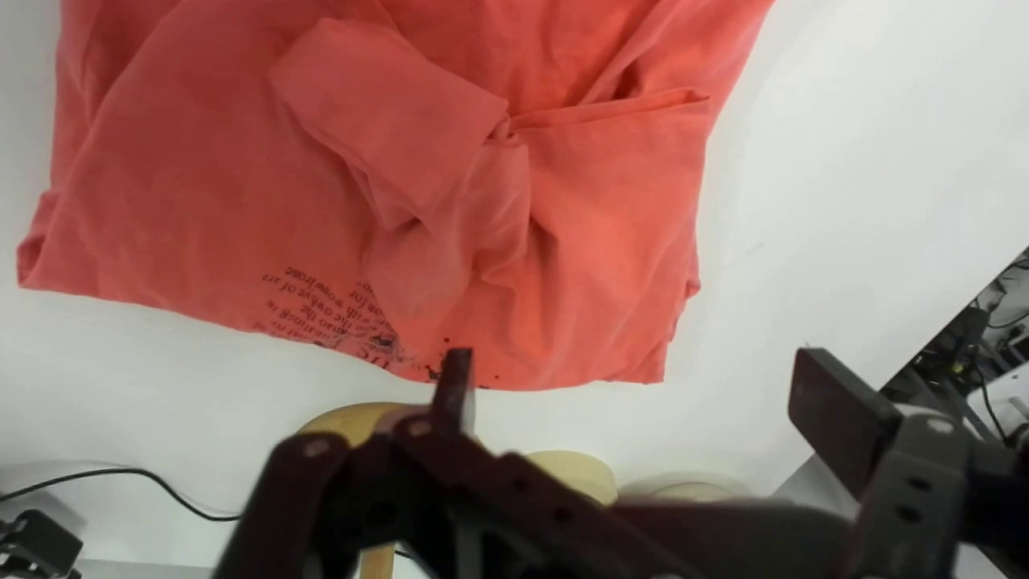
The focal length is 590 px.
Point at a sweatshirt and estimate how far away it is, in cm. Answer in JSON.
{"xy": [515, 322], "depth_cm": 35.4}
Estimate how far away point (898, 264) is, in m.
0.386
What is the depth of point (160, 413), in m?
0.433
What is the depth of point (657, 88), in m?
0.277
